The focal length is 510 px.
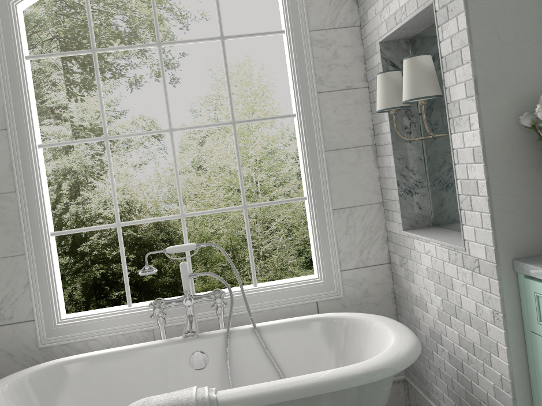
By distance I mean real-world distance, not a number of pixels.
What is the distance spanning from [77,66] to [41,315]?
18.9 ft

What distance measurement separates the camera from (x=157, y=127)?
798cm

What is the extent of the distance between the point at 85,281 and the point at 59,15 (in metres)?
4.13

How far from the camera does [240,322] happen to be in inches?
124

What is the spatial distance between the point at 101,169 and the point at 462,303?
21.7 ft

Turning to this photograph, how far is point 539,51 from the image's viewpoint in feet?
6.62

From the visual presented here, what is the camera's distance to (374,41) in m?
2.95

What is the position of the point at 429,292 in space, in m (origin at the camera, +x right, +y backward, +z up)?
(0.84, -2.73, -0.47)

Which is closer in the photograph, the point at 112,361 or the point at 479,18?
the point at 479,18

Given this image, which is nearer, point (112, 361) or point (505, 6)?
point (505, 6)

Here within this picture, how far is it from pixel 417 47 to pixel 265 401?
2.01 meters

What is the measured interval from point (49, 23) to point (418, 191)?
6.89m

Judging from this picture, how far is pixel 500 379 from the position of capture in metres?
2.15

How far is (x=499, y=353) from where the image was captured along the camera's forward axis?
2.13m

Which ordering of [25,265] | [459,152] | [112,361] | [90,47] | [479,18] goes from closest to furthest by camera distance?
[479,18], [459,152], [112,361], [25,265], [90,47]

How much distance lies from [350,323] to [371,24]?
1.72 meters

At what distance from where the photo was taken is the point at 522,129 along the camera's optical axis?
2.03 meters

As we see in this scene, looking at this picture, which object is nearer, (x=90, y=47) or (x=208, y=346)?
(x=208, y=346)

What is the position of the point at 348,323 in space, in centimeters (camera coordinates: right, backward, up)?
(42, -284, -66)

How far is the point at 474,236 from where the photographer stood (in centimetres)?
218

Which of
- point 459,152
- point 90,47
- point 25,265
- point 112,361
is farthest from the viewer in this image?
point 90,47

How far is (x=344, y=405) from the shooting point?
2185mm

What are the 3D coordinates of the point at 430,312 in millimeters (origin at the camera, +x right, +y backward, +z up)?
(847, -2752, -581)
